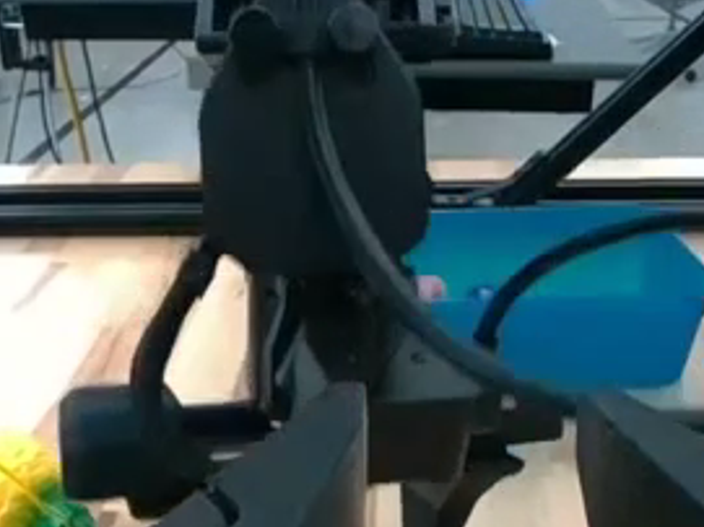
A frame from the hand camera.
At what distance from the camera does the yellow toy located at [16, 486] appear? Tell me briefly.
Approximately 430 millimeters.

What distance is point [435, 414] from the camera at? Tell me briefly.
Maybe 236 millimeters.

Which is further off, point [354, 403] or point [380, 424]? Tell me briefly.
The more distant is point [380, 424].

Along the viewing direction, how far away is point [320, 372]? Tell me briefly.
The camera is 239 millimeters from point [320, 372].

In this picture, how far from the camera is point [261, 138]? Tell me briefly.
About 234 millimeters.

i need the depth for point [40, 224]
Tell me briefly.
Around 864 millimeters.

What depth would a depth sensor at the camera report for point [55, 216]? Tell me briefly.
The depth is 861 millimeters.

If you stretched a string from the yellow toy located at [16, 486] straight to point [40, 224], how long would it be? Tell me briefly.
Around 481 millimeters, point to point.

